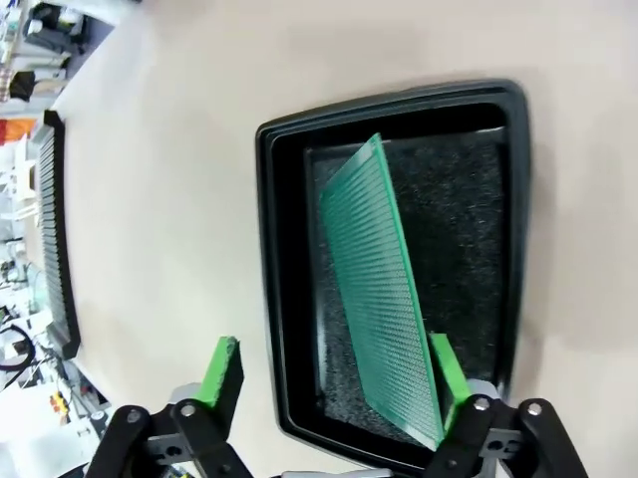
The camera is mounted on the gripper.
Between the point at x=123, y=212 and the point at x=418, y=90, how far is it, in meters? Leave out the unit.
0.363
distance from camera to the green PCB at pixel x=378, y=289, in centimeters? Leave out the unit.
14.7
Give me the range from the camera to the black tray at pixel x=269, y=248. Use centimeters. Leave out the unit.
19.6
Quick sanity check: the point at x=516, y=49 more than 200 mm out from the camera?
no
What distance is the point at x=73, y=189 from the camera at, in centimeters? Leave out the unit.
50.2
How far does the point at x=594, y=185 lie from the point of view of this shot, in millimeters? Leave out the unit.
121
